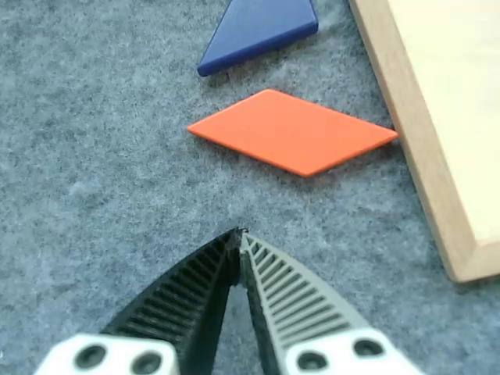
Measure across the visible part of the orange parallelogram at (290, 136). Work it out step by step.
Real size ~ 2.5 cm
Opposite edges: (280, 167), (303, 100)
Apparent size = sqrt((303 - 280)**2 + (167 - 100)**2) = 71 px
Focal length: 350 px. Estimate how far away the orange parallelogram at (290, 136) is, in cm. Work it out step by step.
Depth = focal length * real size / apparent size = 350 * 2.5 / 71 = 12.3 cm
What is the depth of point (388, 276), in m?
0.125
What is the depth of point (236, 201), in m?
0.135
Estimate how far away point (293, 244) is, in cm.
13.1
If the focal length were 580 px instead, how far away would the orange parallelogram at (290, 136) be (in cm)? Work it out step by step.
Depth = focal length * real size / apparent size = 580 * 2.5 / 71 = 20.4 cm
